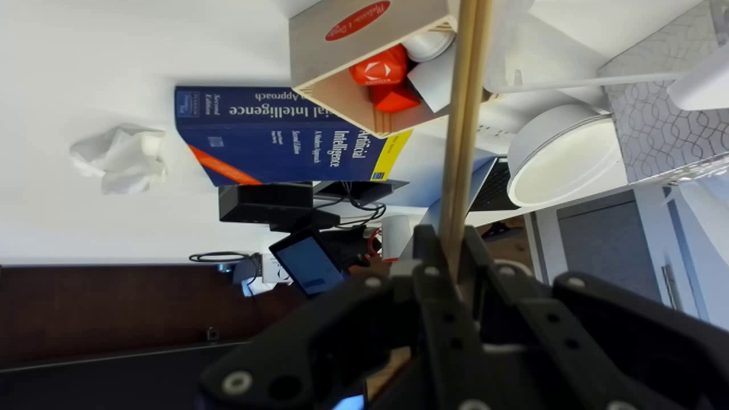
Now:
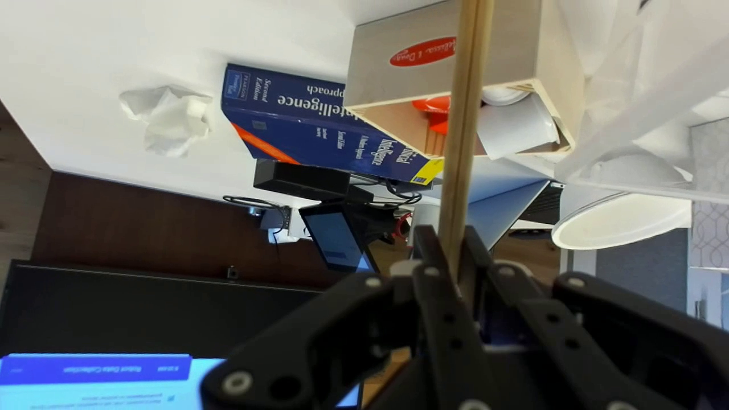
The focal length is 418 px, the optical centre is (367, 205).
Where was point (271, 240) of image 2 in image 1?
[246, 293]
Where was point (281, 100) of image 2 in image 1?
[233, 111]
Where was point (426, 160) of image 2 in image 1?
[380, 148]
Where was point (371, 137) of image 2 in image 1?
[324, 131]
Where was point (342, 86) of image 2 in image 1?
[287, 89]
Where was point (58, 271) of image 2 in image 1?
[23, 373]
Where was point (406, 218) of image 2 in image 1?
[376, 236]
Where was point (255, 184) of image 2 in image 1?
[221, 218]
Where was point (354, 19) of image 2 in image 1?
[287, 12]
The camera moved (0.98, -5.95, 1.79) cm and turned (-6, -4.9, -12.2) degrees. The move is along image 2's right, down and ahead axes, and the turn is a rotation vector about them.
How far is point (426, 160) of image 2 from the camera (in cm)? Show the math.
In image 1: (380, 148)
Lens distortion: small
With the camera's turn undone = (380, 148) rotated by (6, 4.9, 12.2) degrees = (433, 110)
Parallax in y = 110 - 160 = -50 px
Pixels from centre = 110 - 205 = -95 px
Depth = (focal length * move down - pixels from centre * move ahead) / parallax = (418 * (-5.95) - (-95) * 1.79) / (-50) = (-2487.1 - (-170.05)) / (-50) = -2317.05 / (-50) = 46.3 cm
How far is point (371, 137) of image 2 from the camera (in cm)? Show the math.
In image 1: (324, 131)
Lens distortion: small
With the camera's turn undone = (324, 131) rotated by (6, 4.9, 12.2) degrees = (381, 82)
Parallax in y = 82 - 137 = -55 px
Pixels from centre = 82 - 205 = -123 px
Depth = (focal length * move down - pixels from centre * move ahead) / parallax = (418 * (-5.95) - (-123) * 1.79) / (-55) = (-2487.1 - (-220.17)) / (-55) = -2266.93 / (-55) = 41.2 cm
